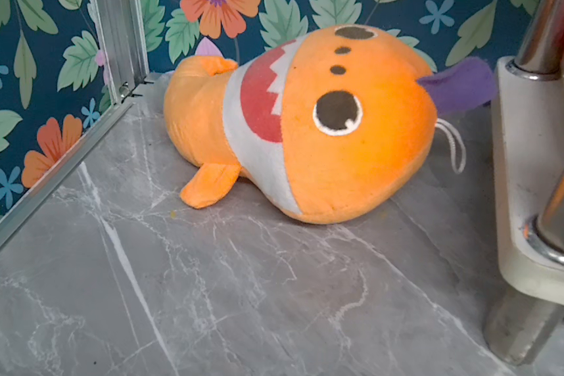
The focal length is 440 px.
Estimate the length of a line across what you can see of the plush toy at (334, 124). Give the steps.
Actual span ~ 18.1 cm
Opposite edges: (172, 142), (458, 111)
Apparent span = sqrt((458 - 172)**2 + (142 - 111)**2) = 288 px
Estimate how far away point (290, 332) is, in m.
0.224
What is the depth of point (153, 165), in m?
0.339
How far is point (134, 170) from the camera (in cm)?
33.6
